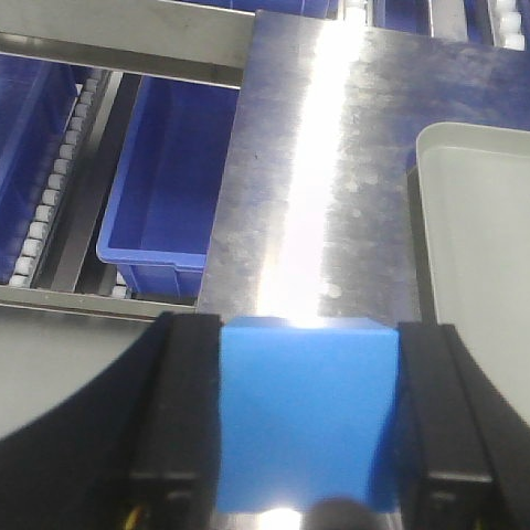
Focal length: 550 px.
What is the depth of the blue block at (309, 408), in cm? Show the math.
Real size ≈ 3.6 cm
Edge pixels: (308, 506), (311, 321)
Apparent size = √((311 − 308)² + (506 − 321)²) = 185 px
Distance from the camera = focal length × real size ÷ apparent size = 550 × 3.6 ÷ 185 = 10.7 cm
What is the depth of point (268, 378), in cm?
10.3
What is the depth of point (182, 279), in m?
0.805
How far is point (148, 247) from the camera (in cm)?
88.9
